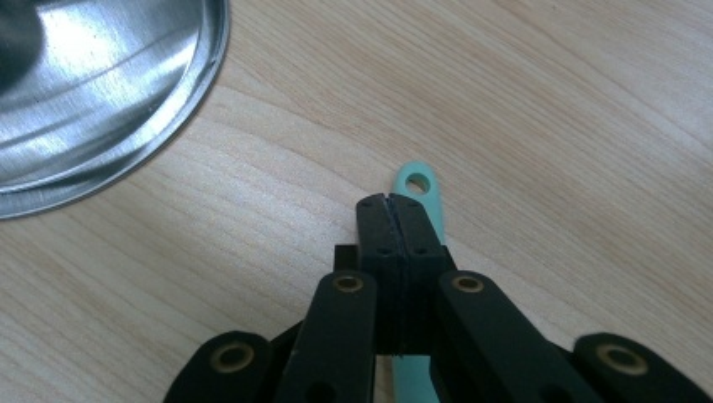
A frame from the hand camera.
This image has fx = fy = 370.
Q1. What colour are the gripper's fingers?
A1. Black

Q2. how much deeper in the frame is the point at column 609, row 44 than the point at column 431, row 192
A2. about 2.5 cm

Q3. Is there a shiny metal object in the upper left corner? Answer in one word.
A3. Yes

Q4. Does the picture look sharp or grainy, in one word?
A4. Grainy

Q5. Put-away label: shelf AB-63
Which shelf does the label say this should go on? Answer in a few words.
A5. Shelf AB-63

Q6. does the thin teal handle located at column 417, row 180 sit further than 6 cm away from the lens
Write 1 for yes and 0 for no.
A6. 1

